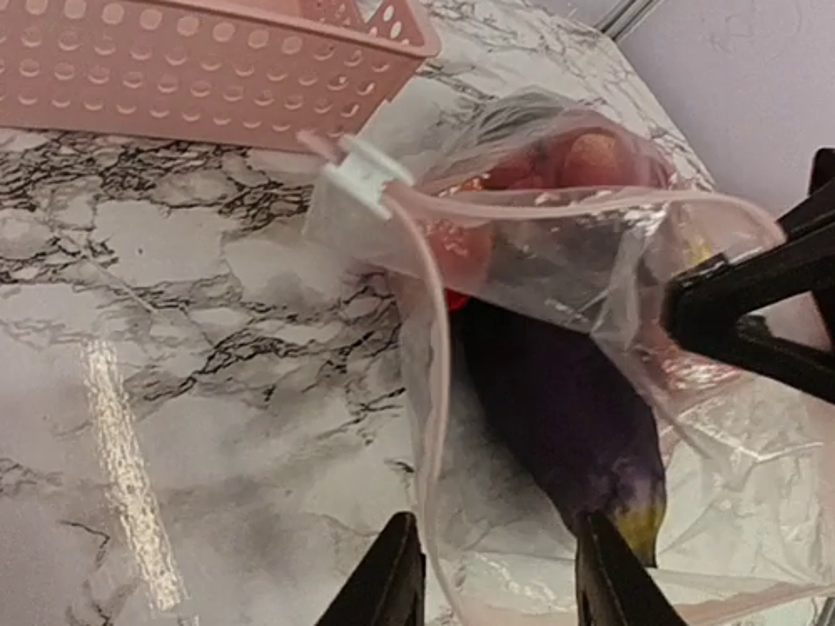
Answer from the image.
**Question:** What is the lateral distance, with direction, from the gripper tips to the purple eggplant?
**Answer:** Right by 27 millimeters.

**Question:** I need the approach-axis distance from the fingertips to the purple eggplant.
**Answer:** Approximately 93 millimeters.

